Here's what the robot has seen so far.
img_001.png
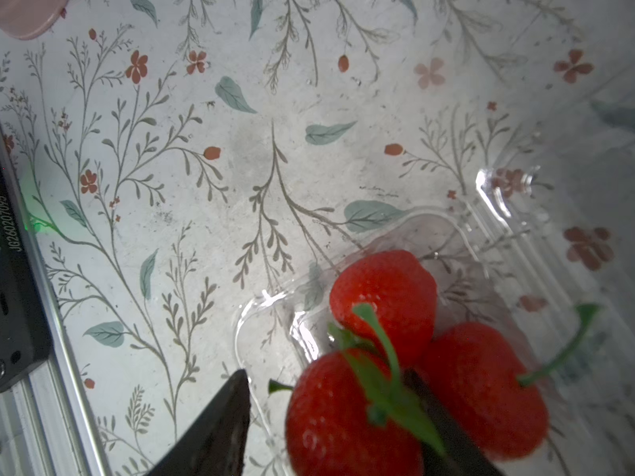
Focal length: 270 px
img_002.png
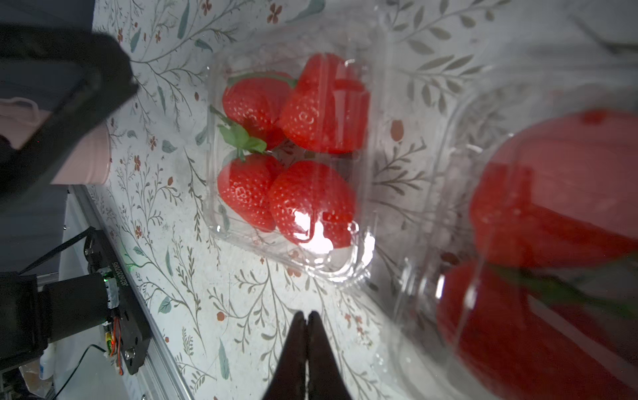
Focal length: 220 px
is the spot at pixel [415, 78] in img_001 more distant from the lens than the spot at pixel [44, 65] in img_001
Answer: No
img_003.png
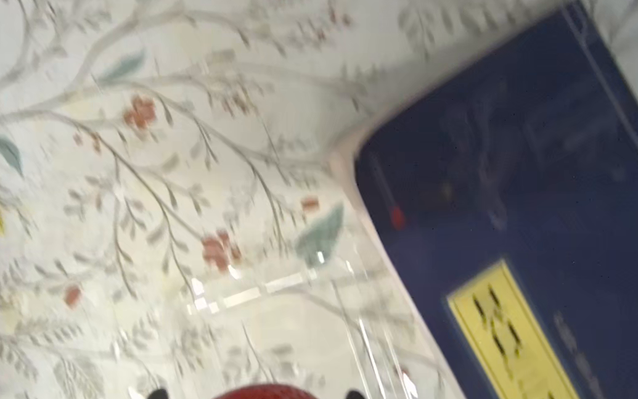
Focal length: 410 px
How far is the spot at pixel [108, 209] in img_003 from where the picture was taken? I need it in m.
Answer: ~0.198 m
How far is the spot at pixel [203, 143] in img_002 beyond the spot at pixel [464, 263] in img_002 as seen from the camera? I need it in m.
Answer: ~0.101 m
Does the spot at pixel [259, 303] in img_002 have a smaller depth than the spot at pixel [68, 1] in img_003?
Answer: Yes
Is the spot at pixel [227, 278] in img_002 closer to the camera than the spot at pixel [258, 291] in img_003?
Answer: Yes
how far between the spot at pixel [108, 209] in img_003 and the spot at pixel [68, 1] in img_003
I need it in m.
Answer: ~0.100 m
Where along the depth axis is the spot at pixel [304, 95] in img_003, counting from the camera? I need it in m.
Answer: ~0.202 m
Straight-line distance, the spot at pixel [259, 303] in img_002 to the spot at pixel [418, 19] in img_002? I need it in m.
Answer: ~0.178 m
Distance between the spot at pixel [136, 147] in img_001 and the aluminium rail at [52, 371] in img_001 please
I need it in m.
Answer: ~0.150 m
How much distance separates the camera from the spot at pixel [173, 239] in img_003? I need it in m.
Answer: ~0.201 m
